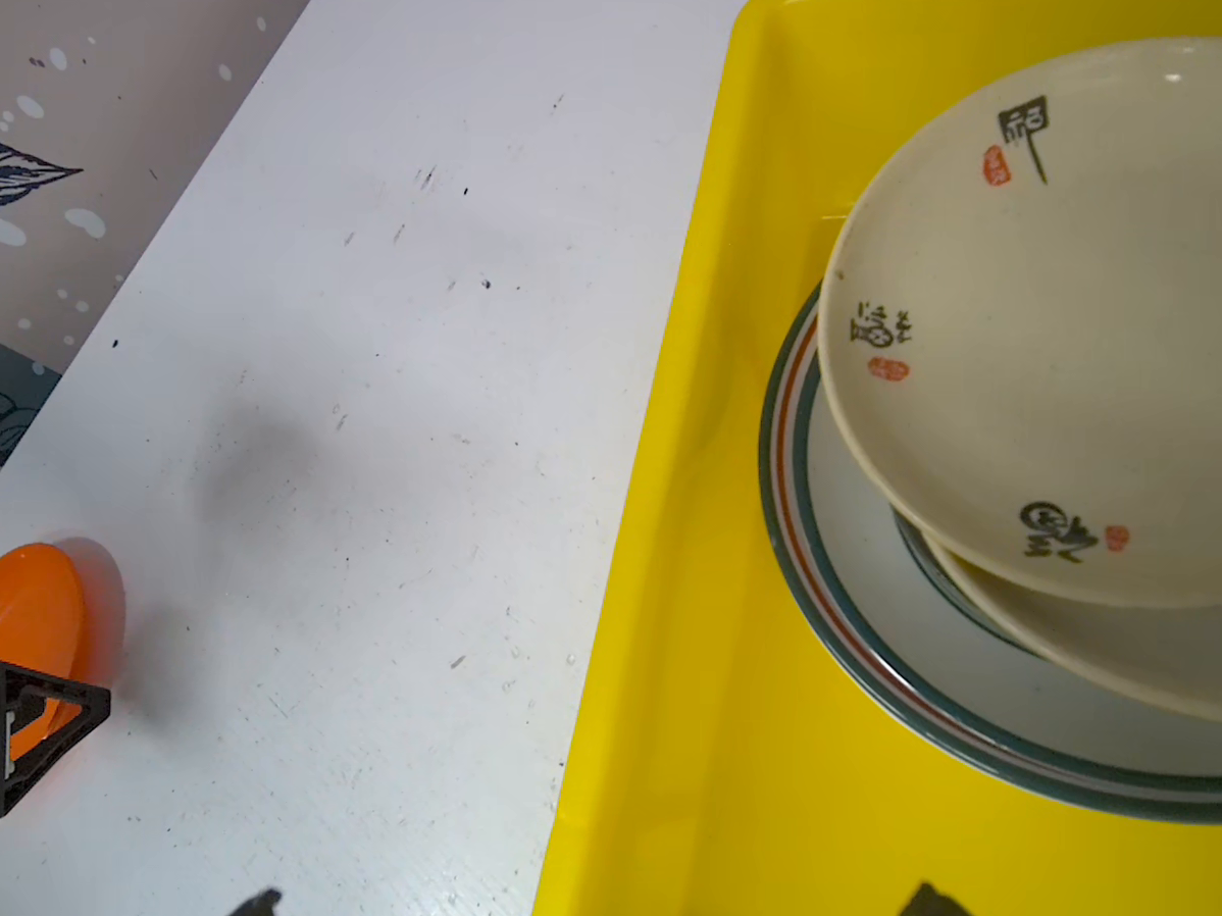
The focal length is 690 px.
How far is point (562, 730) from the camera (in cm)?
28.5
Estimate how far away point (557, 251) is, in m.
0.363
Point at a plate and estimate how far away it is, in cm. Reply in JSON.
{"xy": [1183, 308], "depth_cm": 18.7}
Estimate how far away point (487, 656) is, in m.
0.310
